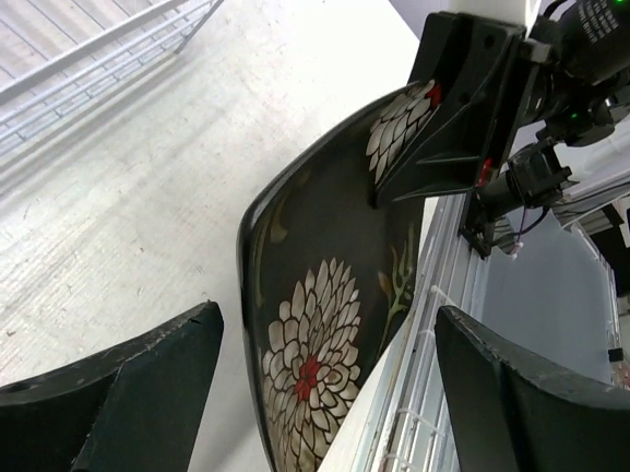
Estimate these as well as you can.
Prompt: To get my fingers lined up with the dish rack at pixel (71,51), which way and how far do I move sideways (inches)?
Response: Left 4.9 inches

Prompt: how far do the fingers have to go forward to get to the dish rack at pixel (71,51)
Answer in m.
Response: Approx. 0.124 meters

